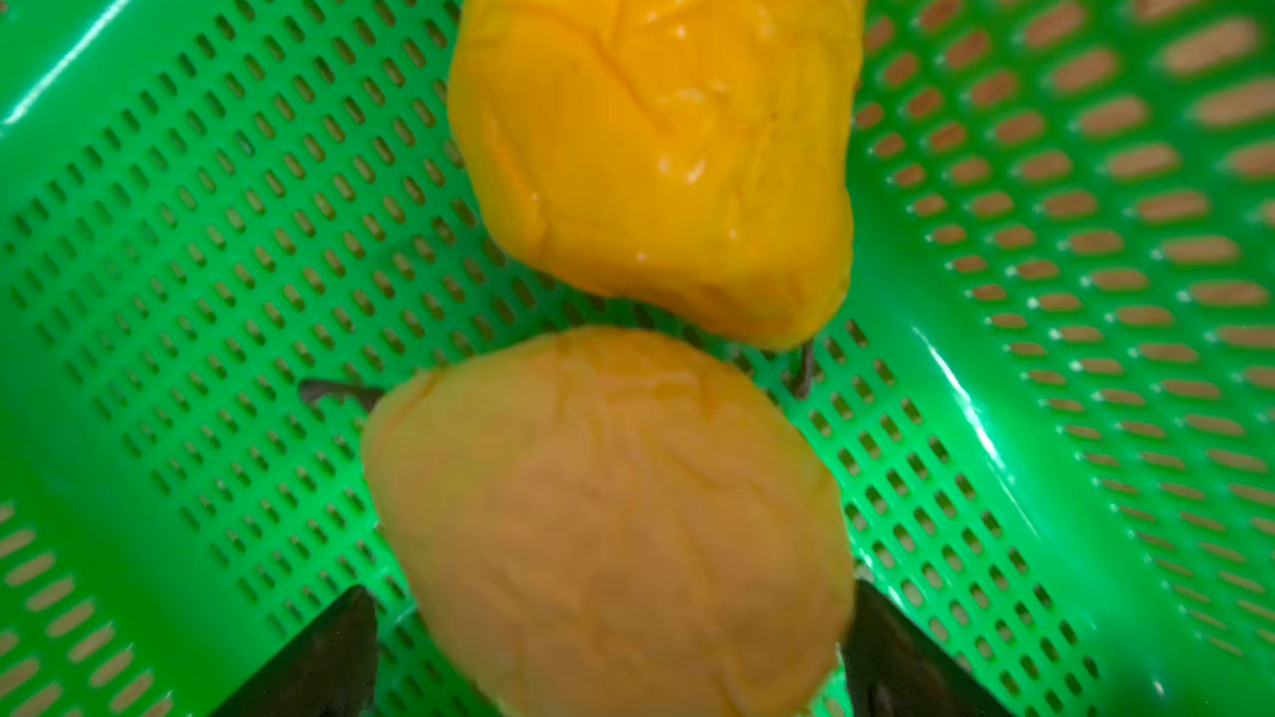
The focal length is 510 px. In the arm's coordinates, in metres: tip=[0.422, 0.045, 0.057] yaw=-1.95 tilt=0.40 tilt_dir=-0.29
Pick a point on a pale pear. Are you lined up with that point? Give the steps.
Pale pear: at (608, 509)
Spot straight below the gripper: (620, 508)
Offset right in the picture ≈ -0.001 m
Offset up in the picture ≈ 0.027 m
Picture right, in the arm's axes = (cos(yaw), sin(yaw)) = (cos(-1.95), sin(-1.95)) = (-0.370, -0.929)
Picture up, in the arm's axes = (-sin(yaw), cos(yaw)) = (0.929, -0.370)
Move = offset right × picture right + offset up × picture up = -0.001 × (-0.370, -0.929) + 0.027 × (0.929, -0.370) = (0.025, -0.009) m
Goal = tip + move = (0.422, 0.045) + (0.025, -0.009) = (0.447, 0.036) m
Distance to move = √(0.025² + (-0.009)²) = 0.027 m
Lined up (within 0.02 m)? 0.027 ≥ 0.02, so no
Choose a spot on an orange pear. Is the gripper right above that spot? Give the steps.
Orange pear: at (663, 108)
Spot straight below the gripper: (620, 508)
Offset right in the picture ≈ 0.007 m
Offset up in the picture ≈ 0.082 m
Picture right, in the arm's axes = (cos(yaw), sin(yaw)) = (cos(-1.95), sin(-1.95)) = (-0.370, -0.929)
Picture up, in the arm's axes = (-sin(yaw), cos(yaw)) = (0.929, -0.370)
Move = offset right × picture right + offset up × picture up = 0.007 × (-0.370, -0.929) + 0.082 × (0.929, -0.370) = (0.074, -0.037) m
Goal = tip + move = (0.422, 0.045) + (0.074, -0.037) = (0.496, 0.008) m
Distance to move = √(0.074² + (-0.037)²) = 0.083 m
Lined up (within 0.02 m)? 0.083 ≥ 0.02, so no
